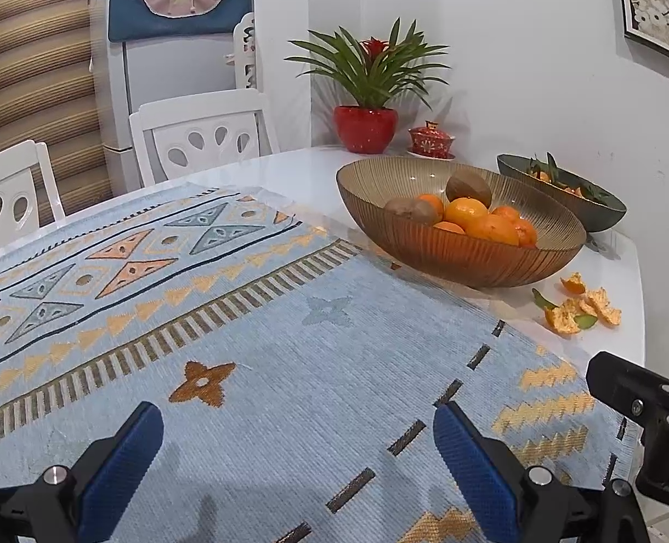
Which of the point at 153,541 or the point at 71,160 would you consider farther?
the point at 71,160

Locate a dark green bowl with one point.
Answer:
[593,211]

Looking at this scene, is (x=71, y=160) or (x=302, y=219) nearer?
(x=302, y=219)

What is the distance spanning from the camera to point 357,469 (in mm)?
138

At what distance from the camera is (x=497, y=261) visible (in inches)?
9.09

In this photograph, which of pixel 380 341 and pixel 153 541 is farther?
pixel 380 341

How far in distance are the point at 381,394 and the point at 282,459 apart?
2.62 inches

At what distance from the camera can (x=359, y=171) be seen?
1.281 ft

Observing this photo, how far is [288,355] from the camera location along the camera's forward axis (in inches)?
8.01

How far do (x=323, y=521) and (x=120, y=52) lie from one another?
1305 millimetres

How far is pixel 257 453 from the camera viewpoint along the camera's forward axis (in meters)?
0.143

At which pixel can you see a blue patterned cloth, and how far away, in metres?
(187, 333), 0.217 metres

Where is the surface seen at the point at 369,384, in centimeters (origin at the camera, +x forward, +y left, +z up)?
(18.5, -2.1, -6.4)

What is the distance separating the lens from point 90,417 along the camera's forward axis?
0.146 metres

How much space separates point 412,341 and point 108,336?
0.716ft

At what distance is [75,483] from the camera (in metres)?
0.049

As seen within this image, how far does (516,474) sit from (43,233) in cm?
63.4

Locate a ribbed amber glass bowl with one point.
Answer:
(455, 259)

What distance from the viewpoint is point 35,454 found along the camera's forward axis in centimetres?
11.4

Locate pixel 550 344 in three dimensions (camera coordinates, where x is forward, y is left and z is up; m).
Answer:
(0.216, -0.167, -0.049)
